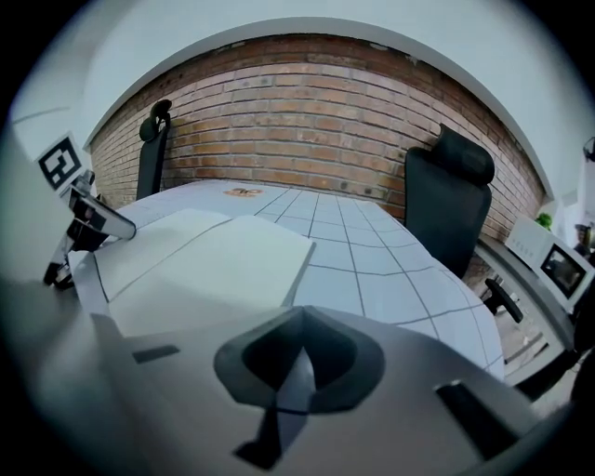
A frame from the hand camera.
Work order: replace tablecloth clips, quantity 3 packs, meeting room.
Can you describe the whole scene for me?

This is a fisheye view of a room with a table covered in a white cloth with a dark grid pattern, and white sheets or an open book lying on it. Black chairs with headrests stand near a brick wall. On the right there is a white appliance that looks like a microwave, and on the left there is a black-and-white square marker.

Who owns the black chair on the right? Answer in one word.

Unknown

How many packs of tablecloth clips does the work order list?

The work order lists 3 packs of tablecloth clips.

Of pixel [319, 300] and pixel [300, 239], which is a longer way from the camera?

Pixel [300, 239]

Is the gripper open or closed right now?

I can't tell for certain, because the gripper's fingers aren't clearly visible in this view.

